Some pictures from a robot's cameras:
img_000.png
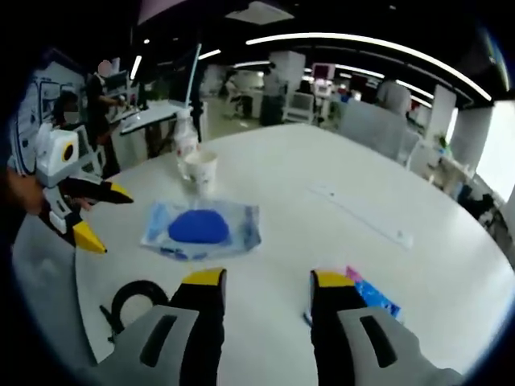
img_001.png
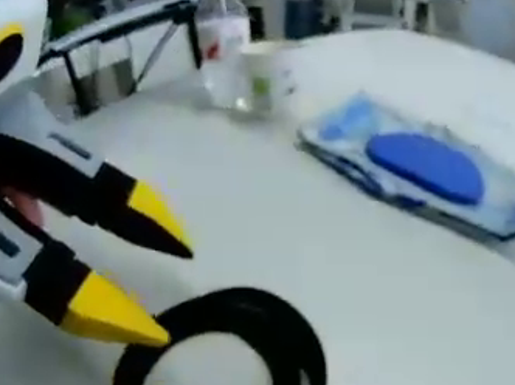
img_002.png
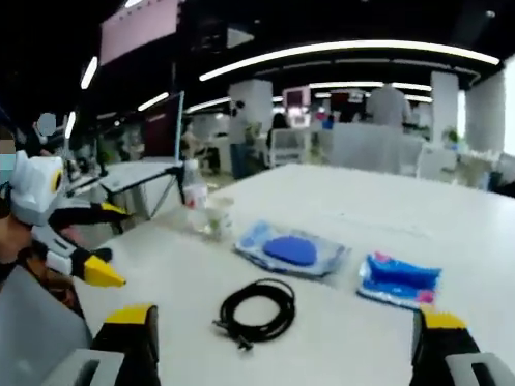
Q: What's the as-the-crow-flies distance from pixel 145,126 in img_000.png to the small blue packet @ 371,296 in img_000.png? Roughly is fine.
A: 71 cm
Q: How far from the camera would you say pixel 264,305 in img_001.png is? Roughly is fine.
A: 16 cm
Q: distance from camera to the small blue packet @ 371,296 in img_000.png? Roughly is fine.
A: 18 cm
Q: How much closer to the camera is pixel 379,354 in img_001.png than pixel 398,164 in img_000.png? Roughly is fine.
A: 51 cm
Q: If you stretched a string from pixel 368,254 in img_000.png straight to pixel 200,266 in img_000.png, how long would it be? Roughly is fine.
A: 29 cm
